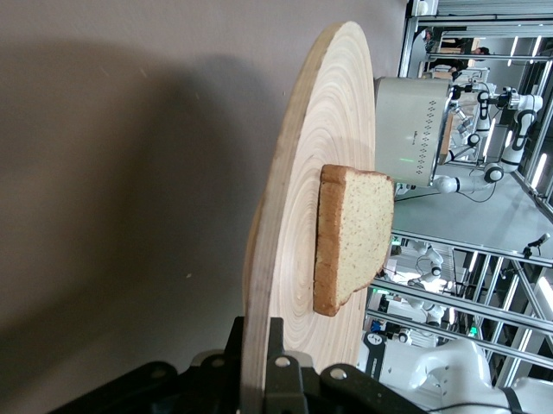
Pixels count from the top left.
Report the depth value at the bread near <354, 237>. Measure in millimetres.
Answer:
About 235 mm
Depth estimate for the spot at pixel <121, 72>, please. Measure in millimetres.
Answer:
About 159 mm
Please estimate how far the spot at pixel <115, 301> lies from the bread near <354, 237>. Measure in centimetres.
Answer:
About 15.5 cm
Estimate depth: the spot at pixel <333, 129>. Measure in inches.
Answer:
About 8.6 in
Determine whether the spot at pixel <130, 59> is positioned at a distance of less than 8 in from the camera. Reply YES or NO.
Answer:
YES
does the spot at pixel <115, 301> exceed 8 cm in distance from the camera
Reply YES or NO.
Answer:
YES
